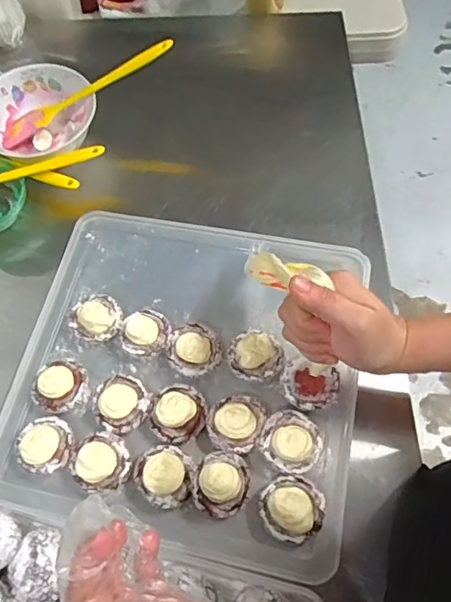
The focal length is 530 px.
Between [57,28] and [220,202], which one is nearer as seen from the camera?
[220,202]

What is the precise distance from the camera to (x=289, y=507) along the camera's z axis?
393mm

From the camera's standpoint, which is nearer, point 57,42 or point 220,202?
point 220,202

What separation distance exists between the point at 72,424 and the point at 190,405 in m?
0.109

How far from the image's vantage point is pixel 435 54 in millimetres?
1814

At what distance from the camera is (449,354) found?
1.233ft

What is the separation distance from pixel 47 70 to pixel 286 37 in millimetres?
332

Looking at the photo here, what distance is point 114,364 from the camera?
475 millimetres

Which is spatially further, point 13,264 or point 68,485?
point 13,264

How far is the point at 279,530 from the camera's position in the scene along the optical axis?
39.4 centimetres

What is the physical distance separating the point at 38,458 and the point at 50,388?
60 millimetres

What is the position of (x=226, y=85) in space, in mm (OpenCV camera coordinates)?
(1, -276, 688)

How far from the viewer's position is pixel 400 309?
1.397 meters

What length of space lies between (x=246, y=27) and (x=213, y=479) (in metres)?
0.604

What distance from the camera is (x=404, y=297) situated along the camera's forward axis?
137.1 centimetres

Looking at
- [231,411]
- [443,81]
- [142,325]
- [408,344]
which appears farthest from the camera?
[443,81]

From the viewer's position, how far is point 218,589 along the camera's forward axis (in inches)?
15.12

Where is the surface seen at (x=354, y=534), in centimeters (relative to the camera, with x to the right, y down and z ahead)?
(10.0, 18.2, 41.0)

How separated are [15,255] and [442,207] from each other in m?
1.288

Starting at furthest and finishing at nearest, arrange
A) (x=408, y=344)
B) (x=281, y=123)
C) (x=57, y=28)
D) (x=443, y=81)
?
(x=443, y=81)
(x=57, y=28)
(x=281, y=123)
(x=408, y=344)

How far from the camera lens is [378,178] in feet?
5.109

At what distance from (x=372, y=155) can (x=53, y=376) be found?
1.354m

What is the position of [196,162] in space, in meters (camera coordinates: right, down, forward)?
(-0.036, -0.166, 0.639)
